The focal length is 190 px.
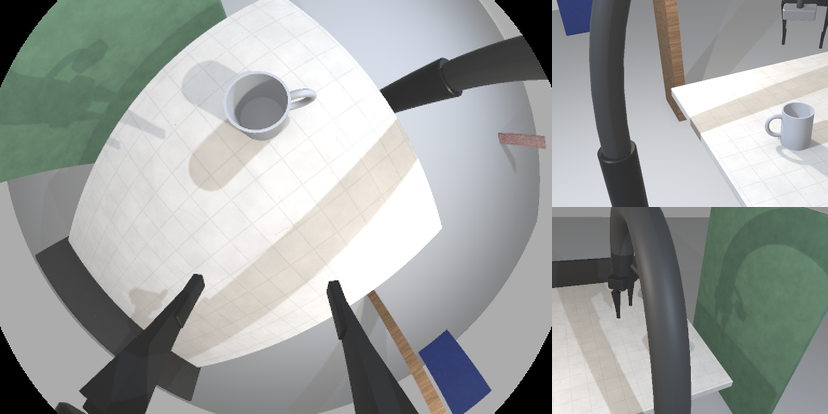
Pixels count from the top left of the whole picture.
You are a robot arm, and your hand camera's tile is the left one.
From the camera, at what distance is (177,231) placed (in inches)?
11.45

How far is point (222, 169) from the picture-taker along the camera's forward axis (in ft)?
0.87

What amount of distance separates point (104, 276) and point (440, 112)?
1854mm

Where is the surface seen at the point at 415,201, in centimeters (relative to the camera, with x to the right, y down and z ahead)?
(25.9, -0.9, 28.0)

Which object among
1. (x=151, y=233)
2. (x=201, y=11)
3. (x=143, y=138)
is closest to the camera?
(x=143, y=138)

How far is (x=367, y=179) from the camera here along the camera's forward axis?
27.0cm

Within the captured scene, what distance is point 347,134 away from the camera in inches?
9.93

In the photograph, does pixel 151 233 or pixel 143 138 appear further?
pixel 151 233

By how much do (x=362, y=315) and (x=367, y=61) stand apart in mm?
1780

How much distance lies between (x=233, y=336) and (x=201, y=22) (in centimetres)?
96.0

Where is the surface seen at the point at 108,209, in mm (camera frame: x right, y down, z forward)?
(-349, 6, 280)

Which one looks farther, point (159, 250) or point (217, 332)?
point (217, 332)

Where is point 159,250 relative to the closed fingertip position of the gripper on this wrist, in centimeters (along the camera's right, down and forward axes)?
(-21.2, 3.4, 19.5)

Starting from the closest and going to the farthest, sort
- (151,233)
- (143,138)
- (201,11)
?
(143,138) < (151,233) < (201,11)

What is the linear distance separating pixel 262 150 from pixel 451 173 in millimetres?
1459

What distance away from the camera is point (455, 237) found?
105.8 cm

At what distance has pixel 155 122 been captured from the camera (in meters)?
0.24

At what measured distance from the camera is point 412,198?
27.9 centimetres

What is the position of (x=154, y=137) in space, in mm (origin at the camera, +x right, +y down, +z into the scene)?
(-200, -114, 248)

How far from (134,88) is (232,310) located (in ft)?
2.58

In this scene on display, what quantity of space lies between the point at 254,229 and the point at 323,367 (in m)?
2.10

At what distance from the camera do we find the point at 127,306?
353 millimetres

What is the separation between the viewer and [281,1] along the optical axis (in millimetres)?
184

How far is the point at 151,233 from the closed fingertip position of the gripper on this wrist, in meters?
0.29

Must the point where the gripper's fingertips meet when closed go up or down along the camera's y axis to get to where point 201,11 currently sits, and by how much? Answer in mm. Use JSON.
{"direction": "up", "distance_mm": 685}

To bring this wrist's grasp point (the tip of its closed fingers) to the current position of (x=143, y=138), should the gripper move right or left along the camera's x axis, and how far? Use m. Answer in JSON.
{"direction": "left", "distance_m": 0.217}
